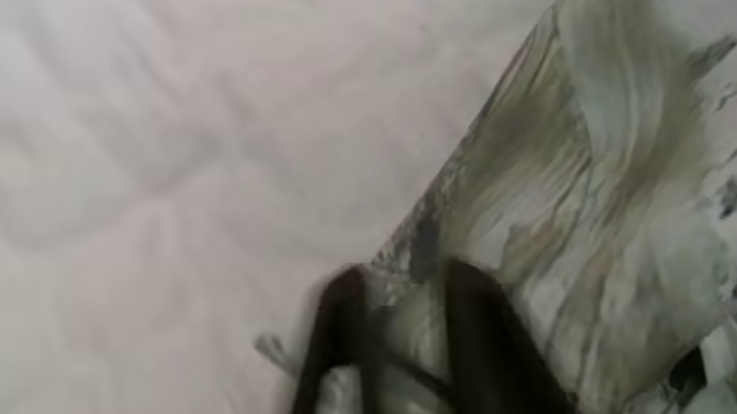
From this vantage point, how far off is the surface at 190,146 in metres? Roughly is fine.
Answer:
Approximately 0.45 m.
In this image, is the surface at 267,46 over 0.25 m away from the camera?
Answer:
Yes.
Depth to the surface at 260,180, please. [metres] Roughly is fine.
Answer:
Approximately 0.44 m.
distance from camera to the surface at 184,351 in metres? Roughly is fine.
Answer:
Approximately 0.39 m.
